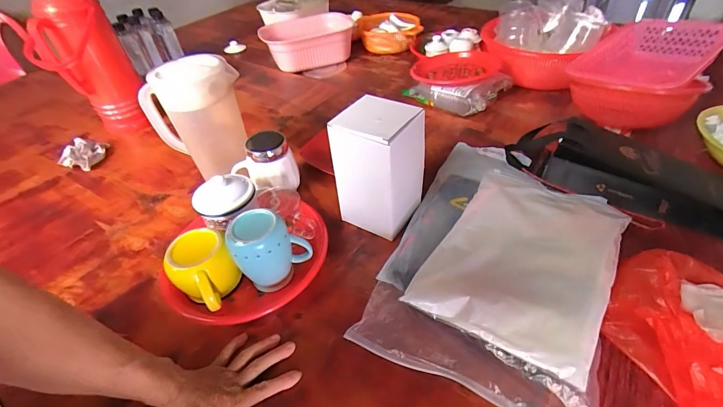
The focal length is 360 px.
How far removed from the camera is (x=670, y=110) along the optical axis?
0.69m

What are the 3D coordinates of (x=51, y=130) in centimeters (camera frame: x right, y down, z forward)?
(-84.3, -19.8, 100.2)

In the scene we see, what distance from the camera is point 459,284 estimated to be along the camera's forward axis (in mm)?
476

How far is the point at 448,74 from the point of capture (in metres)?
1.01

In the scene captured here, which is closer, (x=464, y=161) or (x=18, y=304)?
(x=18, y=304)

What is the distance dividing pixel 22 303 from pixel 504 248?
51.3 centimetres

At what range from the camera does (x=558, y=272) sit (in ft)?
1.48

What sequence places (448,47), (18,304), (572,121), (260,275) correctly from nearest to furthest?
(18,304) → (260,275) → (572,121) → (448,47)

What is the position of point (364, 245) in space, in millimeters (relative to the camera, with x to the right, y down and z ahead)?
(7, 70, 600)

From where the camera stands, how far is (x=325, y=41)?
1.11 metres

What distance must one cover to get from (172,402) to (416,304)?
297 mm

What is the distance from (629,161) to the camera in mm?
593

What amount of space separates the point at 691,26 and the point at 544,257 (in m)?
0.77

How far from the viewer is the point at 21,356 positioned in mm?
284

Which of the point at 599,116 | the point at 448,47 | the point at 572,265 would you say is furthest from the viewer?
the point at 448,47

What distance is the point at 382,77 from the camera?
1.14 meters

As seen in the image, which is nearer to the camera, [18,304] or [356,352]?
[18,304]

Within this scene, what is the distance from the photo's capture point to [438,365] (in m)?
0.44

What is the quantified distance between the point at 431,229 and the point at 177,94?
48.5 centimetres

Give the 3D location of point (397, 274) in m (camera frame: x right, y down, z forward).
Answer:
(0.055, 0.105, 0.529)

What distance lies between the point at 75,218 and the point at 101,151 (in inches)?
8.85

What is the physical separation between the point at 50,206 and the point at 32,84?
2.819ft

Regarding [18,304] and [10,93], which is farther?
[10,93]
